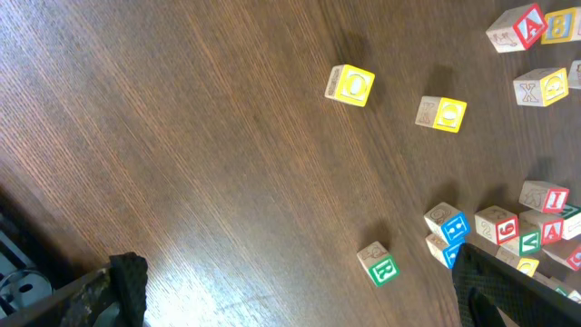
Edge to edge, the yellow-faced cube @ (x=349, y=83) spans 0.04 meters.
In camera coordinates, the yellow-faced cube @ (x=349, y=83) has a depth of 0.26 meters.
